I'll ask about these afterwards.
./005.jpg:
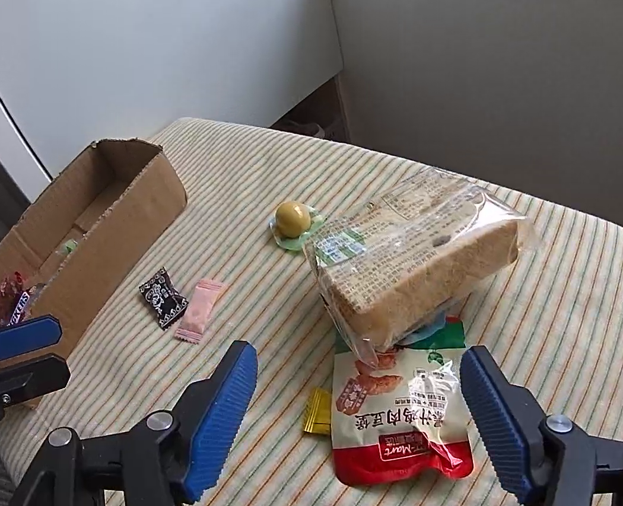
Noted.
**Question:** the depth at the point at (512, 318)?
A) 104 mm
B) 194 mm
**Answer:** B) 194 mm

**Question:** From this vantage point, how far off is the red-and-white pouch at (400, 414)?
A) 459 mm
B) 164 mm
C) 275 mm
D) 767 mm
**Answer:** B) 164 mm

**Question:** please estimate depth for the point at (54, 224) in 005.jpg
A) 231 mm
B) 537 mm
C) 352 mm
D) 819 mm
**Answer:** C) 352 mm

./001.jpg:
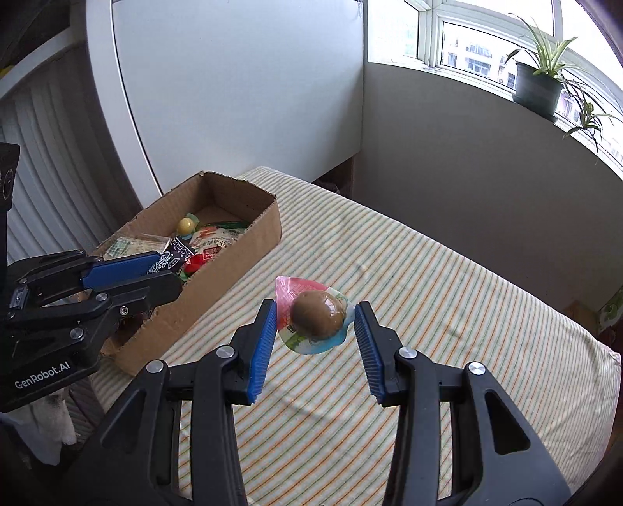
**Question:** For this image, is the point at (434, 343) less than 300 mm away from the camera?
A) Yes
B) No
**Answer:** A) Yes

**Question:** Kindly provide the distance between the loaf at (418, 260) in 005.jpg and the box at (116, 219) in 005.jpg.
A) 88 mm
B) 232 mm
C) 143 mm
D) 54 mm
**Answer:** B) 232 mm

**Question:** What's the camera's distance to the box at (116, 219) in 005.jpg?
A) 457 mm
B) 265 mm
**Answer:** B) 265 mm

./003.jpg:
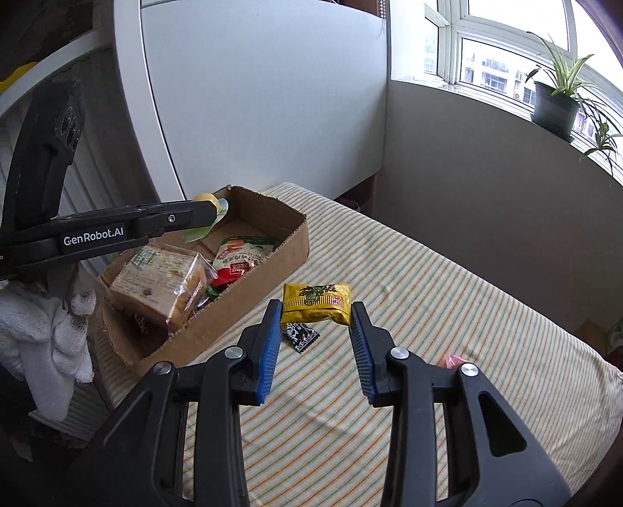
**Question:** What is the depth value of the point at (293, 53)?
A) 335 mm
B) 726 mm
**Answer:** A) 335 mm

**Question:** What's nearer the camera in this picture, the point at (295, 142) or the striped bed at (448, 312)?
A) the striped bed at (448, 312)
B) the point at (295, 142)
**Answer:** A) the striped bed at (448, 312)

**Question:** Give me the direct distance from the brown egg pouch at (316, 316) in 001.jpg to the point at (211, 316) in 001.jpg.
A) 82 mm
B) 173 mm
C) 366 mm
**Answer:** B) 173 mm

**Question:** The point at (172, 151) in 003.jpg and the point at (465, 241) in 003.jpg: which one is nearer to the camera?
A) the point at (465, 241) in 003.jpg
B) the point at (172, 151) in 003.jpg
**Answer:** B) the point at (172, 151) in 003.jpg

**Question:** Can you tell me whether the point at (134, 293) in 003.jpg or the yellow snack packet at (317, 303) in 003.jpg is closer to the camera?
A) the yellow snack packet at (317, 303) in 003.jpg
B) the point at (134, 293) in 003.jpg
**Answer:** A) the yellow snack packet at (317, 303) in 003.jpg

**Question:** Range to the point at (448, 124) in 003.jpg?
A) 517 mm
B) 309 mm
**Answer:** A) 517 mm

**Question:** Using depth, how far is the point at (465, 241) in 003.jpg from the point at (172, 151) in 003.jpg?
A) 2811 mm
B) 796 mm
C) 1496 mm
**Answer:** B) 796 mm

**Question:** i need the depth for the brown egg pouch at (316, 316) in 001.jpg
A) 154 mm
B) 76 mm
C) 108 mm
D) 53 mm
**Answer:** C) 108 mm

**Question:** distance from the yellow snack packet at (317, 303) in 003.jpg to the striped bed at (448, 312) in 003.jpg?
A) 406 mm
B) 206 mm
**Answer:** B) 206 mm

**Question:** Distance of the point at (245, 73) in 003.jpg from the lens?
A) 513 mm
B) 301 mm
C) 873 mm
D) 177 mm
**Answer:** B) 301 mm

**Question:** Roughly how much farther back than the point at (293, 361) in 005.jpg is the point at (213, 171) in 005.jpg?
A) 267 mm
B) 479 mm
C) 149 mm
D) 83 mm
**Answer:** C) 149 mm

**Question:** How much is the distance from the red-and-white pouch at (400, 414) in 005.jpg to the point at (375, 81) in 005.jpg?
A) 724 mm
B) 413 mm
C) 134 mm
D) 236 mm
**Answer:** A) 724 mm

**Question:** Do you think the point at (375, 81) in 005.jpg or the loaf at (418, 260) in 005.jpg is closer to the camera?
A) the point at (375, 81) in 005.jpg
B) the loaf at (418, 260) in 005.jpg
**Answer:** B) the loaf at (418, 260) in 005.jpg

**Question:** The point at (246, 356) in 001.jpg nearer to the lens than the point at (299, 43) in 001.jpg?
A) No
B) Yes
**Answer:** B) Yes

